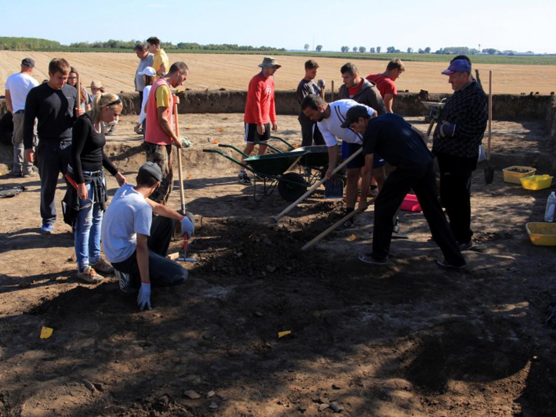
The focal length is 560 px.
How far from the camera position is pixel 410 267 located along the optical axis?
18.3ft

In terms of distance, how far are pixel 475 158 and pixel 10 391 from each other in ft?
15.6

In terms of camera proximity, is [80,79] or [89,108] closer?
[80,79]

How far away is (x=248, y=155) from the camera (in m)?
8.52

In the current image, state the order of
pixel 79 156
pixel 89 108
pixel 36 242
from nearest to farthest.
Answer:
pixel 79 156 < pixel 36 242 < pixel 89 108

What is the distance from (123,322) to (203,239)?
80.0 inches

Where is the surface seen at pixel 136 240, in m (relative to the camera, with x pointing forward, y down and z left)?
(4.45, 0.26, 1.14)

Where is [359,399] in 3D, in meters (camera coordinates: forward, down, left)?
(3.51, 1.20, -0.51)

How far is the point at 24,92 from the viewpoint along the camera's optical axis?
8.52m

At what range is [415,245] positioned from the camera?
6.17 metres

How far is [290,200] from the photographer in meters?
7.87

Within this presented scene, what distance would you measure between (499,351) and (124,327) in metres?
2.82

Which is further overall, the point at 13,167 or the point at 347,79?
the point at 13,167

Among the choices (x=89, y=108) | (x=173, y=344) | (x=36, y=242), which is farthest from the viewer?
(x=89, y=108)

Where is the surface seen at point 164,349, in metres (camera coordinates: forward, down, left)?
(4.05, 1.03, 0.83)

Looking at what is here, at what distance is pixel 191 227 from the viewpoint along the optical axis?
483cm

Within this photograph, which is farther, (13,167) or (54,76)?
(13,167)

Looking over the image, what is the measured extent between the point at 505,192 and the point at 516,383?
520cm

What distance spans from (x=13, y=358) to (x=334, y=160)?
13.1 ft

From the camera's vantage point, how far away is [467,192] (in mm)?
5962

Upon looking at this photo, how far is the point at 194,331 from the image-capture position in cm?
433

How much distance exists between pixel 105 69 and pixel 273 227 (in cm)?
2482

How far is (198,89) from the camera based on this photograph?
18768mm
